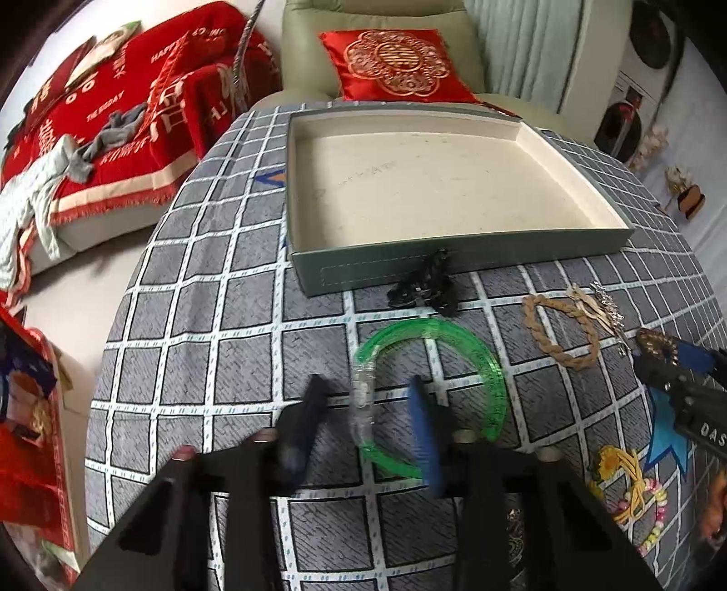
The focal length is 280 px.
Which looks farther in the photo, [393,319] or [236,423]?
[393,319]

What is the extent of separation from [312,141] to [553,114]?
0.903 meters

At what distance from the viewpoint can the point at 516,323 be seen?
0.488 feet

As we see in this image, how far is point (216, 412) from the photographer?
122 millimetres

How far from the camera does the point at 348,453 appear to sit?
0.374 feet

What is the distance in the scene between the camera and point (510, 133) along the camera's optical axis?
280 mm

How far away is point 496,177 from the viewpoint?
225 mm

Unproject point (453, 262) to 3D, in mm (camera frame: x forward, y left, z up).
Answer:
(155, -50, 28)

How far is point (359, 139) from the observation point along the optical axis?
255mm

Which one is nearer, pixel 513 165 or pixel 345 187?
pixel 345 187

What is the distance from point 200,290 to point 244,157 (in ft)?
0.596

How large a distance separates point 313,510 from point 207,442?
0.062 m

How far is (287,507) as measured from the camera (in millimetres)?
100

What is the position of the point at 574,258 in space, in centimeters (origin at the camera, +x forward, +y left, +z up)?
(18.1, -17.0, 4.2)

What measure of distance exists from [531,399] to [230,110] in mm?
871

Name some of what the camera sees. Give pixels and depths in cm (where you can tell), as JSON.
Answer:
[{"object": "red cushion", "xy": [395, 64]}, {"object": "empty grey-green tray", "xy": [455, 264], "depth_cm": 15.7}, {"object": "green translucent bangle", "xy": [473, 346]}, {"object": "black hair clip", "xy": [427, 291], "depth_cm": 14.3}]

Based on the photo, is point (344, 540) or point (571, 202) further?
point (571, 202)

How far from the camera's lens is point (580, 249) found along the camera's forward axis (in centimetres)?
17.0
